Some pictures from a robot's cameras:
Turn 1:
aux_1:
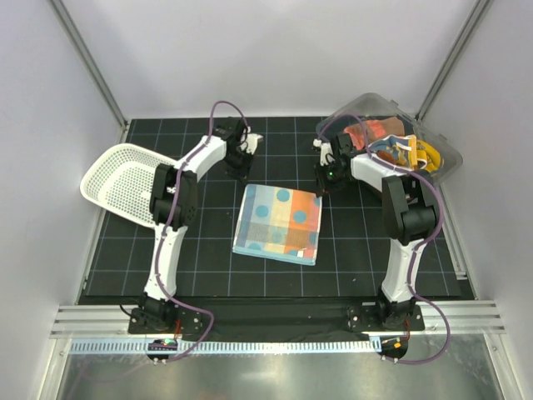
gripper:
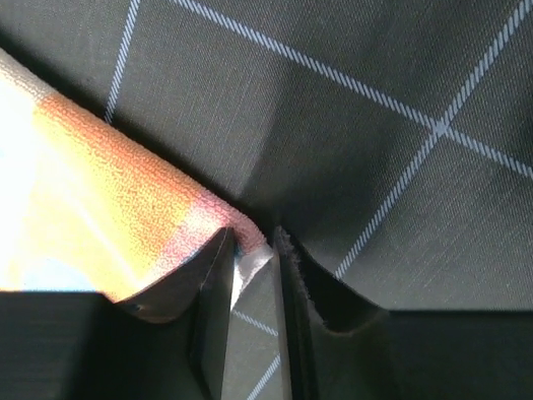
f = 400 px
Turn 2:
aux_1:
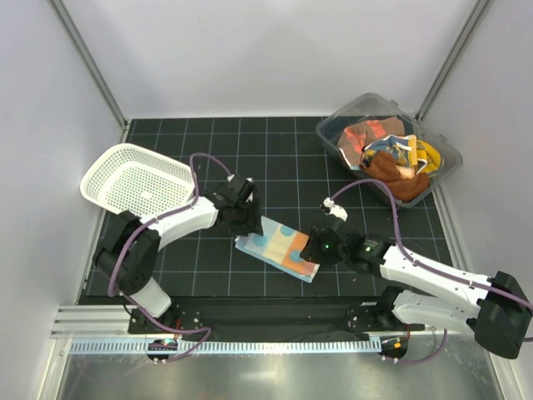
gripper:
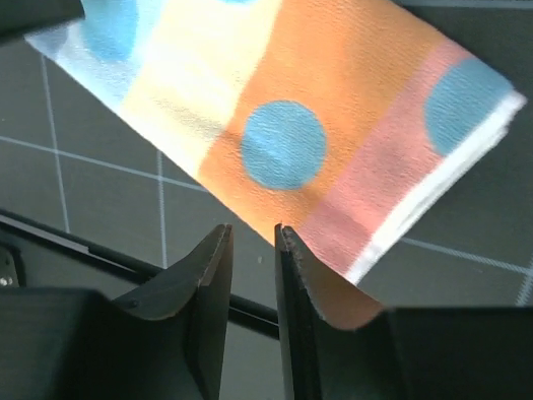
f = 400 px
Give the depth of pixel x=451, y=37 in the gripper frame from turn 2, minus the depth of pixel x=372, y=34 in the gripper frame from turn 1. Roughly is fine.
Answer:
47 millimeters
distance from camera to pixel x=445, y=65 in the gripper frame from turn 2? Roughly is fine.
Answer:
152 millimeters
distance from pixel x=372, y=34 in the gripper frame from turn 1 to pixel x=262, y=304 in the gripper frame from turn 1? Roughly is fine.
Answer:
113 millimeters
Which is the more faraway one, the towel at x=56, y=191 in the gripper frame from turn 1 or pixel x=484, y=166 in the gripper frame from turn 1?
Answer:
the towel at x=56, y=191 in the gripper frame from turn 1
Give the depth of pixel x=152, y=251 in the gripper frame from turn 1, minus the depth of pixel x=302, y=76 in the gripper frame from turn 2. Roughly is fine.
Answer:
-23 millimeters
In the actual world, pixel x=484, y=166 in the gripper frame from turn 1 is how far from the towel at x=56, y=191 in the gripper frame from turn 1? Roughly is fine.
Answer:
156 millimeters
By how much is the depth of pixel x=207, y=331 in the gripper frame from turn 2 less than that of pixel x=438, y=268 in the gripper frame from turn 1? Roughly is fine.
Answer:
60 millimeters
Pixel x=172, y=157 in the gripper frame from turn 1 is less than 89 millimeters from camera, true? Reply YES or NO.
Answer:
NO
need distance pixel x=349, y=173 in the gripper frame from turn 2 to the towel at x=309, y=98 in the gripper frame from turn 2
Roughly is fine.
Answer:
39 millimeters
